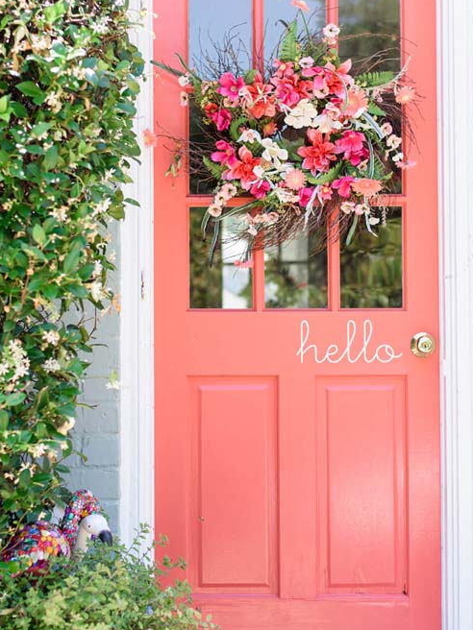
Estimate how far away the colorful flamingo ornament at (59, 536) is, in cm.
260.5
